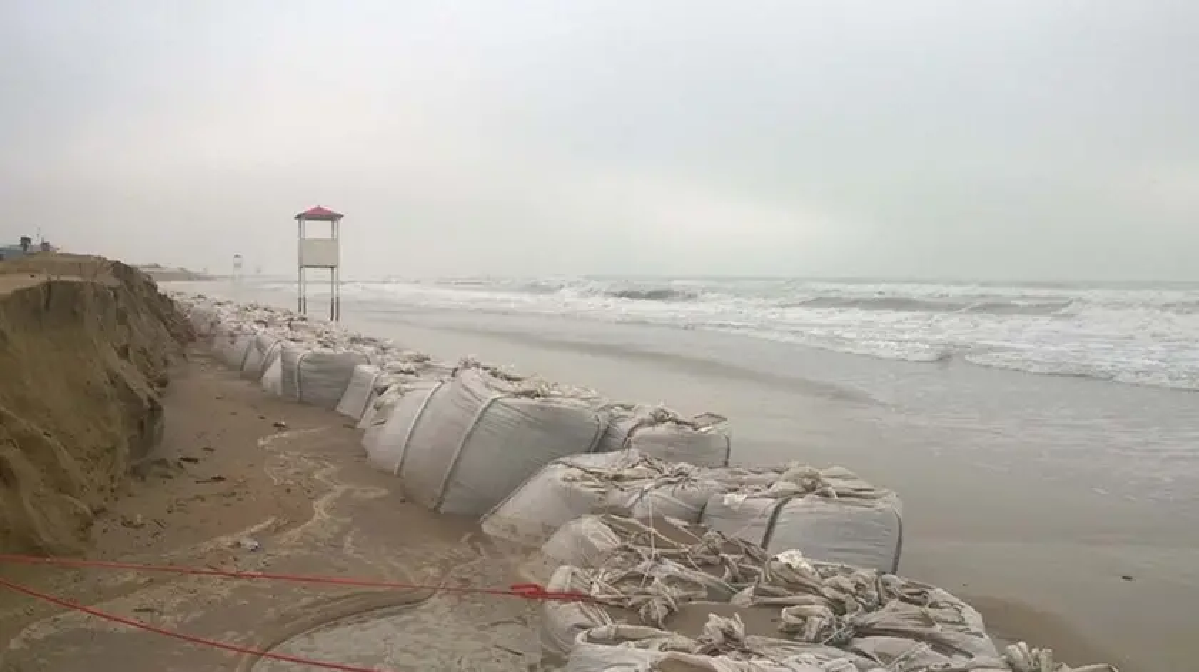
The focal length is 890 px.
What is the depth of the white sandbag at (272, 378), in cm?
797.3
